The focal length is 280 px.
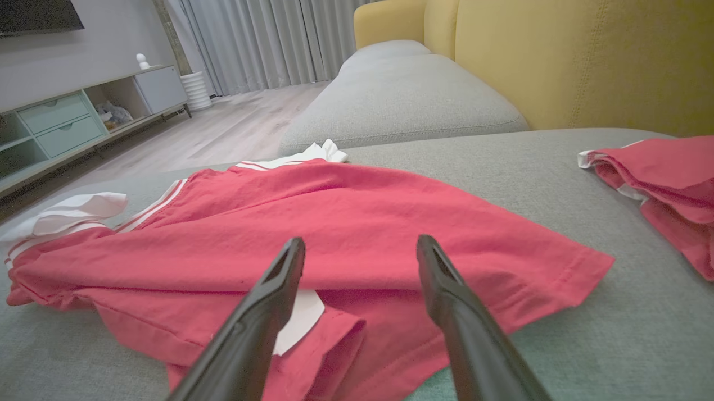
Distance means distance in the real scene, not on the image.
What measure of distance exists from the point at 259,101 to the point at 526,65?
2.79 metres

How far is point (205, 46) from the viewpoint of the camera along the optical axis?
3.39 m

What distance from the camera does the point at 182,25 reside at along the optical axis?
316.1 cm

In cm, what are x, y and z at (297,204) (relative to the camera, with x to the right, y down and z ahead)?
(-5.0, 0.4, 23.3)

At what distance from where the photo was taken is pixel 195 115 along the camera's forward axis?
2.86 metres

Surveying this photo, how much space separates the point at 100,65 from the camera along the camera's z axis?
2198 mm

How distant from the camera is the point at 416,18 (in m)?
2.33

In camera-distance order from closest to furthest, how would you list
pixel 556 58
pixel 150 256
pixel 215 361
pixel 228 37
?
pixel 215 361 → pixel 150 256 → pixel 556 58 → pixel 228 37

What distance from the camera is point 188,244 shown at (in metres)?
0.19

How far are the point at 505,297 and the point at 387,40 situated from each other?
272.3 centimetres

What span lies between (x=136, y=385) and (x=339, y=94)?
778 mm

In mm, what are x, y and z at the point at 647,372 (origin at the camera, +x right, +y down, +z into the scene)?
(141, 83, 120)

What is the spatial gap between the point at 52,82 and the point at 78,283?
104.80 inches

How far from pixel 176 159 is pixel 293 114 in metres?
0.90

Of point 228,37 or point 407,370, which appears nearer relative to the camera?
point 407,370

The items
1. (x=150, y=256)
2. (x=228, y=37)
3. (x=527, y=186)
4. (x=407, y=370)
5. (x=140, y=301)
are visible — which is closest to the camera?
(x=407, y=370)

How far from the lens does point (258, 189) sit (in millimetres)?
268

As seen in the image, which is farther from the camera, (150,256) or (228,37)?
(228,37)

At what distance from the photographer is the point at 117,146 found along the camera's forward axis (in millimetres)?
2273

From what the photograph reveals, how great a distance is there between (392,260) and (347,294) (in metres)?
0.04

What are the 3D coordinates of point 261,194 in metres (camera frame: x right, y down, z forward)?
(-0.090, -0.006, 0.264)

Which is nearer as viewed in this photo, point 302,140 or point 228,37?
point 302,140

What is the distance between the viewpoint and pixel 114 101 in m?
2.26
